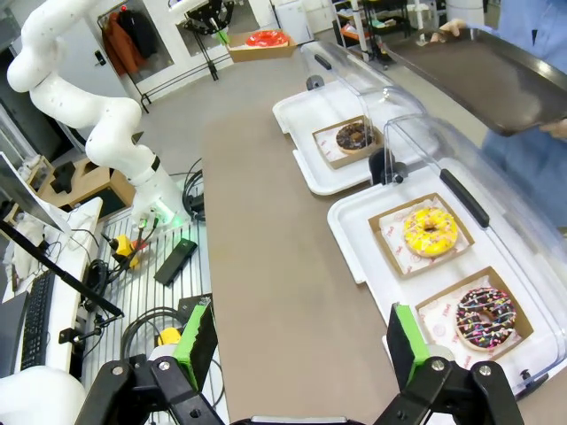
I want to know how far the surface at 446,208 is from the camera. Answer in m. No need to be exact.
It's about 0.52 metres away.
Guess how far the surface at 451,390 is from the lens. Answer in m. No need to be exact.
Its depth is about 0.08 metres.
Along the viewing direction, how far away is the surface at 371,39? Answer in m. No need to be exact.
Depth: 2.74 metres.
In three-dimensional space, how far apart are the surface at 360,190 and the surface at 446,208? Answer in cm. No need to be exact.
Somewhere around 19 centimetres.
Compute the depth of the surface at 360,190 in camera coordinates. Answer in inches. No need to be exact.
Approximately 26 inches.
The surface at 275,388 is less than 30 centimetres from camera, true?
no
